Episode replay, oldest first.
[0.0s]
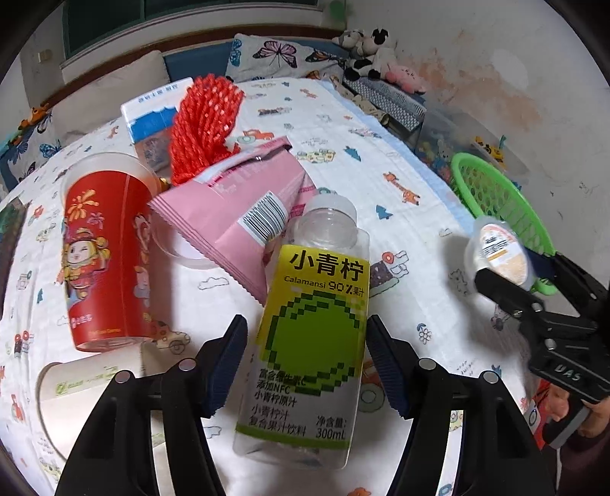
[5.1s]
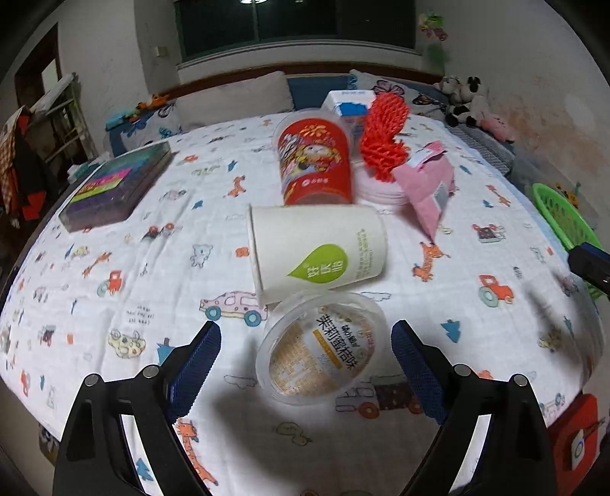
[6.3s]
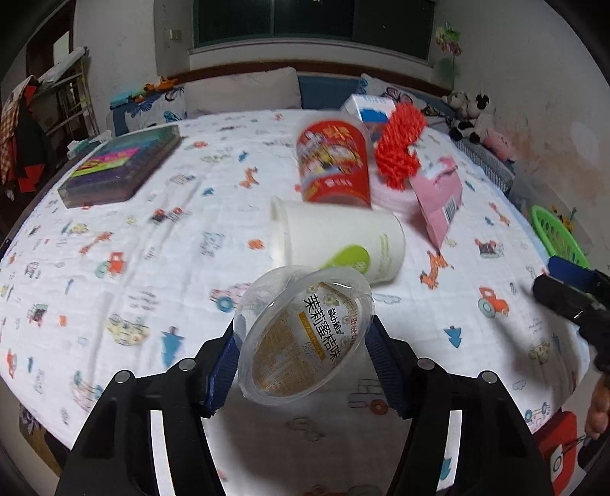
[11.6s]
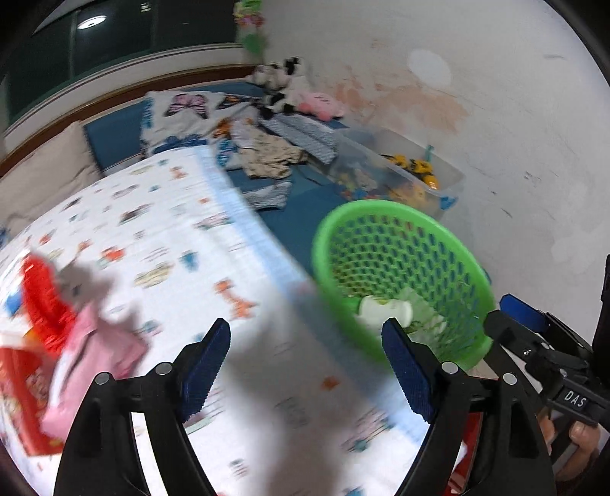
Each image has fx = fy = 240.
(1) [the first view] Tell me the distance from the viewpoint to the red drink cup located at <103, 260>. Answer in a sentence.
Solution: The camera is separated from the red drink cup located at <103, 260> by 0.091 m.
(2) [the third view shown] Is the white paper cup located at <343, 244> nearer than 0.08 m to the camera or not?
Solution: nope
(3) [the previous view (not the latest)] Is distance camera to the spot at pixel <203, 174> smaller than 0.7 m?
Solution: yep
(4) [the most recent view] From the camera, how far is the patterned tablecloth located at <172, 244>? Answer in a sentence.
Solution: Along the camera's viewing axis, the patterned tablecloth located at <172, 244> is 0.252 m out.
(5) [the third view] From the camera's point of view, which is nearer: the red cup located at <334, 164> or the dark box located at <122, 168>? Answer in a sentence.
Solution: Checking the red cup located at <334, 164> against the dark box located at <122, 168>, the one with less depth is the red cup.
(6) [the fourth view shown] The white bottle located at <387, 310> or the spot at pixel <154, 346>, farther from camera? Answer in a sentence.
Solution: Of the white bottle located at <387, 310> and the spot at pixel <154, 346>, the more distant from the viewpoint is the white bottle located at <387, 310>.
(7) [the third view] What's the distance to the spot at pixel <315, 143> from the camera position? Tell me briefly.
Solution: The spot at pixel <315, 143> sits 0.199 m from the camera.
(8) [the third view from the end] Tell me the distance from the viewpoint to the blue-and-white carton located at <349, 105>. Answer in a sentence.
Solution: In camera coordinates, the blue-and-white carton located at <349, 105> has a depth of 0.229 m.
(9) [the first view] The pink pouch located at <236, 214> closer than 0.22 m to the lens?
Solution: yep
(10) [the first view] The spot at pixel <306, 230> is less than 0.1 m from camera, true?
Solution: nope
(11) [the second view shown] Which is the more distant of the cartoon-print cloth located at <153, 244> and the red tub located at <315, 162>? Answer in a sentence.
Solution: Between the cartoon-print cloth located at <153, 244> and the red tub located at <315, 162>, the greater distance from the camera belongs to the cartoon-print cloth.
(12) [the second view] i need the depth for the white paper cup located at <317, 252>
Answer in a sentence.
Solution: The distance from the camera to the white paper cup located at <317, 252> is 0.128 m.
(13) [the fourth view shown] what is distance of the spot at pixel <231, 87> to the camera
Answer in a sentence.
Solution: The range from the camera to the spot at pixel <231, 87> is 0.961 m.
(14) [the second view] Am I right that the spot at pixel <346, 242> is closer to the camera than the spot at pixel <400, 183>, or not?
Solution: yep
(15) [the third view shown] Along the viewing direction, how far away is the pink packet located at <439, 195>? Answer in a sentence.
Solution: The pink packet located at <439, 195> appears at a camera distance of 0.188 m.
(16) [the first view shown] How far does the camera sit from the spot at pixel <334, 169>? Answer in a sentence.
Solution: Seen from the camera, the spot at pixel <334, 169> lies at a depth of 0.236 m.
